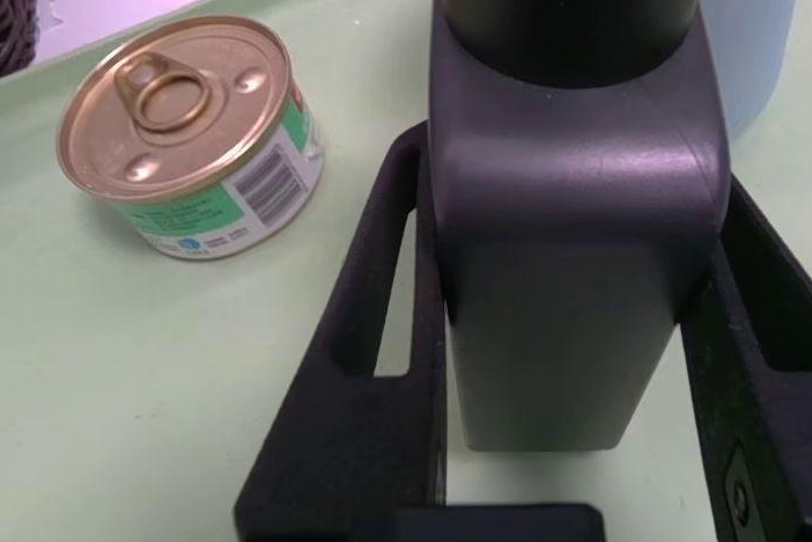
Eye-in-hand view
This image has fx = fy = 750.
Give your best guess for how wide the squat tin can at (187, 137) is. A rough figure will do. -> Looks like 61 mm.
